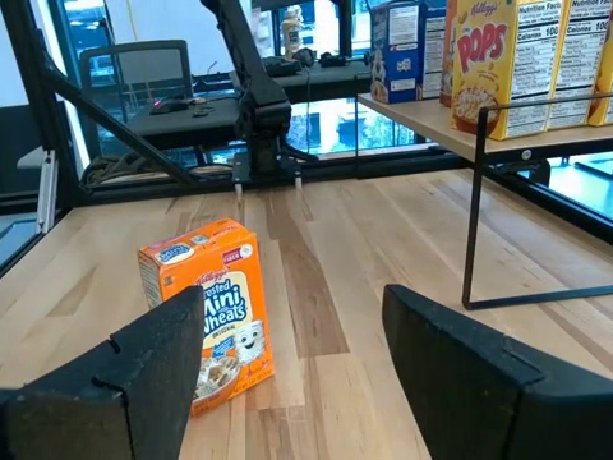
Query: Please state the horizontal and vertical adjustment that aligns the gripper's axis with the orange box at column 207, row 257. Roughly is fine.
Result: Move the gripper 4 centimeters to the left and 6 centimeters down.
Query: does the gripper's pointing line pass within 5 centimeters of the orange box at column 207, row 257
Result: No
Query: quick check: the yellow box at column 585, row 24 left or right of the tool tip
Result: Easy: right.
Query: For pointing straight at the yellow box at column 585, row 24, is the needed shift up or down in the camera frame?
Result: Looks like up.
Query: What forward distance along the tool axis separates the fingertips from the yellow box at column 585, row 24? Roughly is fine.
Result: Estimated 26 centimeters.
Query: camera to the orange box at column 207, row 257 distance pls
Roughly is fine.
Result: Approximately 27 centimeters.
